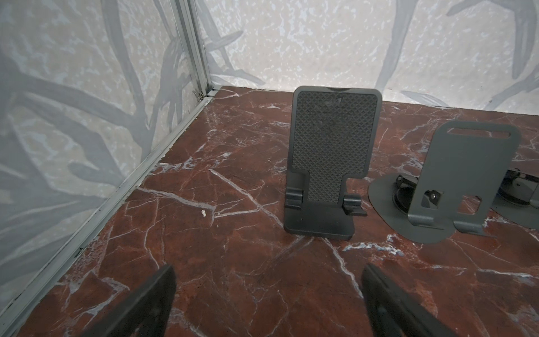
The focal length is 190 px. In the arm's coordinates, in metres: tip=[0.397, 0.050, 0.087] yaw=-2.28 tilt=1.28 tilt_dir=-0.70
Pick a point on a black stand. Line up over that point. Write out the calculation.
Black stand: at (335, 115)
Where the gripper would land: (270, 312)
Gap right in the image: about 0.054 m
Gap up in the image: about 0.102 m
Image right, in the arm's axes = (cos(yaw), sin(yaw)) = (cos(-2.28), sin(-2.28)) = (-0.651, -0.759)
Image up, in the arm's axes = (-sin(yaw), cos(yaw)) = (0.759, -0.651)
Move = gap right * image right + gap up * image up = 0.054 * (-0.651, -0.759) + 0.102 * (0.759, -0.651) = (0.042, -0.107) m
Target = tip + move = (0.397, 0.050) + (0.042, -0.107) = (0.439, -0.057) m
Length of the move = sqrt(0.042^2 + (-0.107)^2) = 0.115 m
Already lined up (within 0.02 m)? 0.115 >= 0.02, so no
